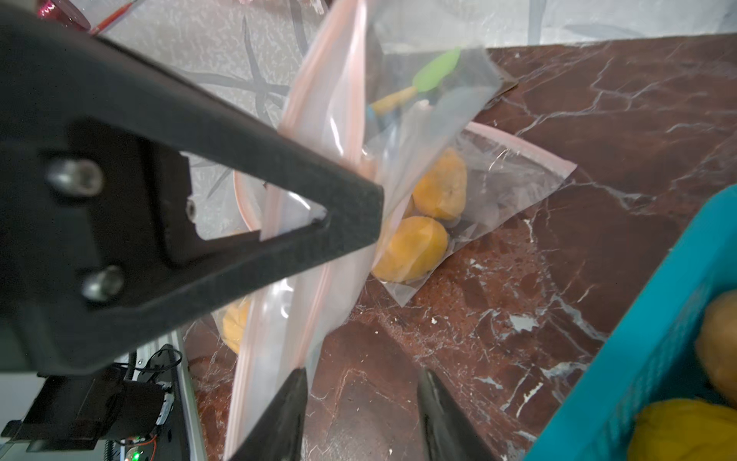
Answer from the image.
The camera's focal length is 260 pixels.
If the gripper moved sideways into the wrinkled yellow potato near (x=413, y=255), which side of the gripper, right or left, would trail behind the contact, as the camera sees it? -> left
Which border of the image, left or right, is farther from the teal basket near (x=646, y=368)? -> left
